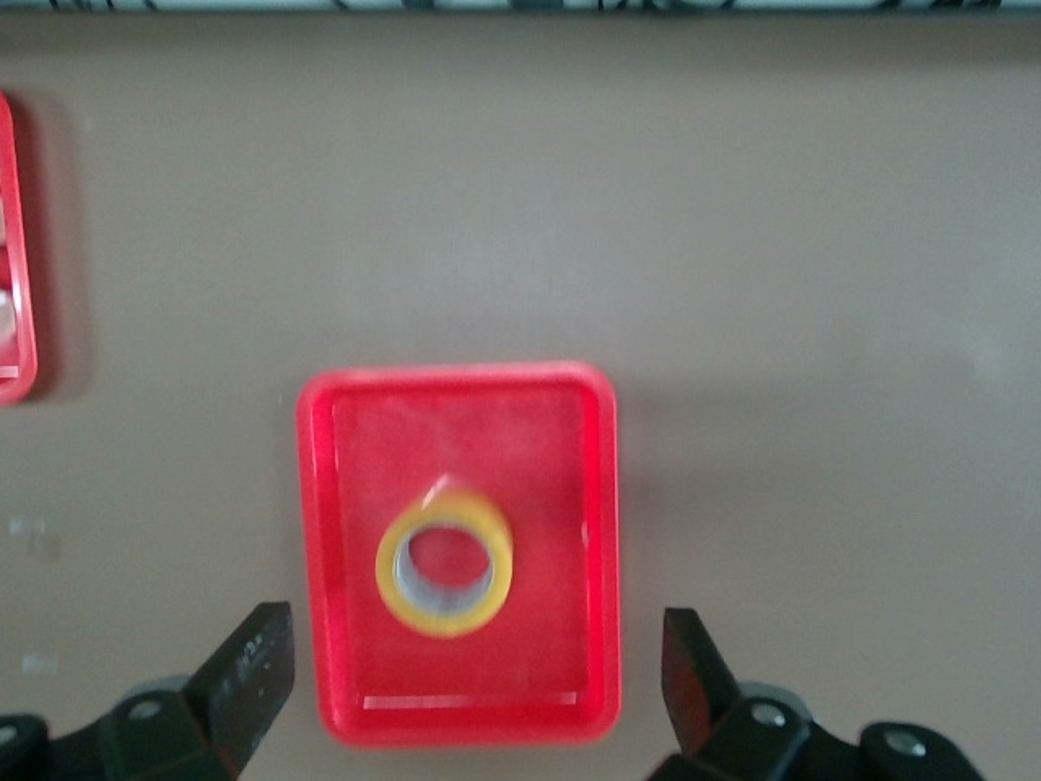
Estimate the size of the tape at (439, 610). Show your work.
Real span ~ 11.7 cm
Edge pixels: (444, 493), (444, 637)
Span in pixels = 637 - 493 = 144 px
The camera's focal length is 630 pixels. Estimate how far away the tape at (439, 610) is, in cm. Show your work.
Distance from the camera = focal length * real span / span in pixels = 630 * 11.7 / 144 = 51.2 cm
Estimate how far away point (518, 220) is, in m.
0.530
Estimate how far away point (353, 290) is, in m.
0.538
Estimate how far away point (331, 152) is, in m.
0.526
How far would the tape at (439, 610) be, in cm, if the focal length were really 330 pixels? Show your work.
Distance from the camera = focal length * real span / span in pixels = 330 * 11.7 / 144 = 26.8 cm
